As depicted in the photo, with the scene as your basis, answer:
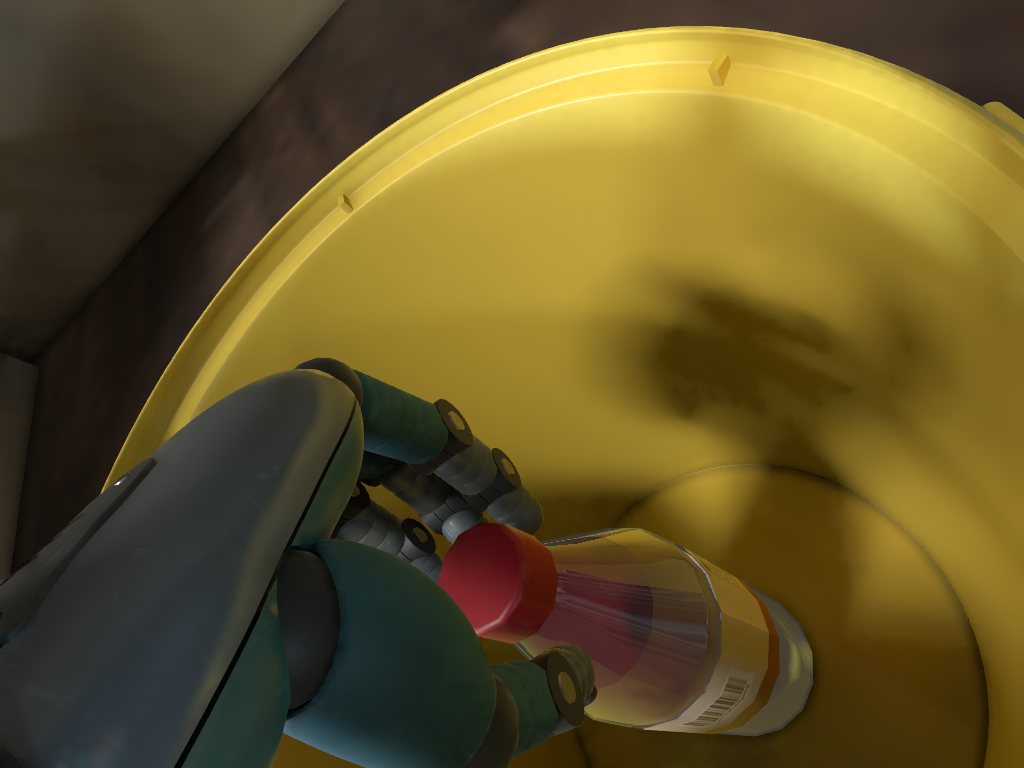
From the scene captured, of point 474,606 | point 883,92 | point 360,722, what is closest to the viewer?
point 360,722

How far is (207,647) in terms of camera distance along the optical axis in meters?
0.075

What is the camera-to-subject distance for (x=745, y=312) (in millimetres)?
238

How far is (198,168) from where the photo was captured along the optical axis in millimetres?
1141

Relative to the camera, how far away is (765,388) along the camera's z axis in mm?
285

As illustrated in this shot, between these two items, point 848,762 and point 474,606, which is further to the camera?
point 848,762

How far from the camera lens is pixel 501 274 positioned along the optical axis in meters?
0.259

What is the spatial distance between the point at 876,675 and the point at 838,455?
0.099 m

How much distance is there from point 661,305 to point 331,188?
0.433 ft

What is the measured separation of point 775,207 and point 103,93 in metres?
1.171

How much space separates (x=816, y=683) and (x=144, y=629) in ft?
1.043

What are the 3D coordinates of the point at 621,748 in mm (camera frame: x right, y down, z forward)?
(58, 192, 345)

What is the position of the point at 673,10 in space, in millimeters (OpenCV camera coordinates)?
(141, -327, 573)

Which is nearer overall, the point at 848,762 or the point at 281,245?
the point at 281,245

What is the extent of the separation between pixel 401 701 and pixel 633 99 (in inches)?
6.01

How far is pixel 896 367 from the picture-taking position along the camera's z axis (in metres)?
0.189

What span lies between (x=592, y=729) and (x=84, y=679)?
1.124ft

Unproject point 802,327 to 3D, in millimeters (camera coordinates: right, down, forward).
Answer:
(99, -19, 222)

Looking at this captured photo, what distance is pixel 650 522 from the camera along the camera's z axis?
0.387m

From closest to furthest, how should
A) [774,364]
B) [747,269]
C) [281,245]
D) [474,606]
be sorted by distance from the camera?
[474,606], [747,269], [281,245], [774,364]

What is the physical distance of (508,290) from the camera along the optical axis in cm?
26.6

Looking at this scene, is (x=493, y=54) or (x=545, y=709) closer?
(x=545, y=709)

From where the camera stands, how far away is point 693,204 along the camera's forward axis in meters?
0.199
